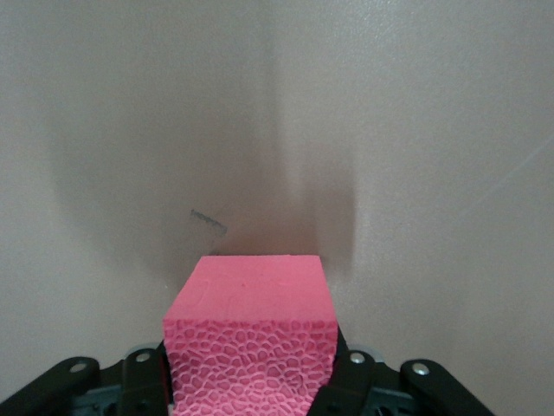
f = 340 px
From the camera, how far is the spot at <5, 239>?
Roughly 17.4cm
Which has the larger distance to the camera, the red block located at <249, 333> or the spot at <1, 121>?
The spot at <1, 121>
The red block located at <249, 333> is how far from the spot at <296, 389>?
Roughly 2.8cm
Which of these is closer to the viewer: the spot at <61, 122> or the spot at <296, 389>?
The spot at <296, 389>
